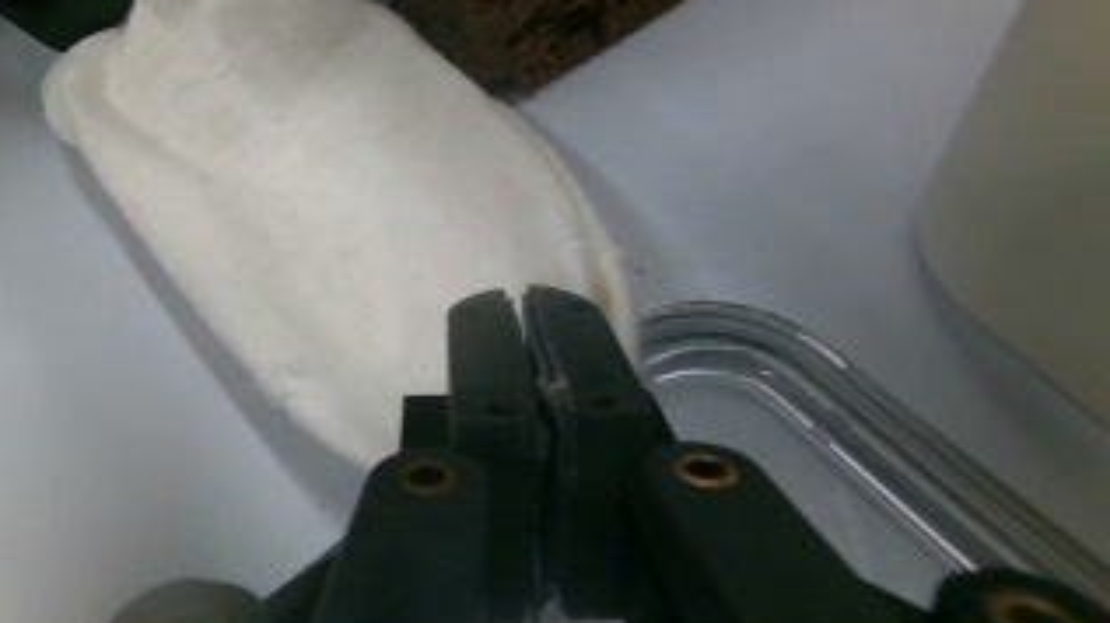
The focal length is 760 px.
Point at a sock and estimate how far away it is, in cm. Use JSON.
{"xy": [323, 187], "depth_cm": 15.2}
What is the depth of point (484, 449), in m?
0.07
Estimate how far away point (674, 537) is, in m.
0.06
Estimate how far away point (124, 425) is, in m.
0.16
